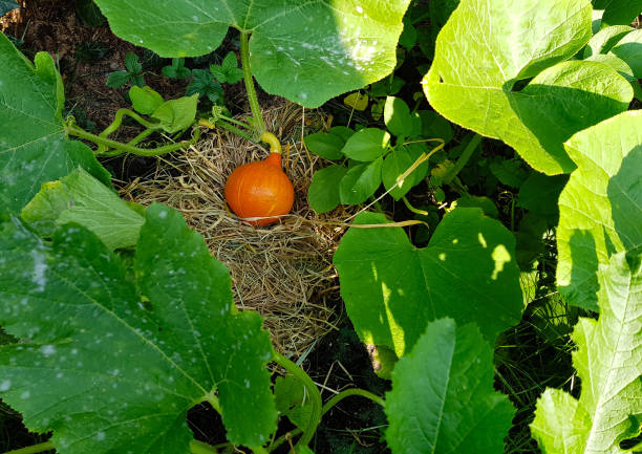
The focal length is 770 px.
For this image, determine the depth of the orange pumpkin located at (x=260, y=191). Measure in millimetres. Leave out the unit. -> 1229
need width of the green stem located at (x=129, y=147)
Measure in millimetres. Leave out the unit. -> 11
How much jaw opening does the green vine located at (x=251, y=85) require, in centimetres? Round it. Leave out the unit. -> 1
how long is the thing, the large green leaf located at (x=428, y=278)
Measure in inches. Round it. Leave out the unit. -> 10
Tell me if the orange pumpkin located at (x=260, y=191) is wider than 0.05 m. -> Yes
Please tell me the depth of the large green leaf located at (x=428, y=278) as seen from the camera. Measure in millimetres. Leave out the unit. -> 1097
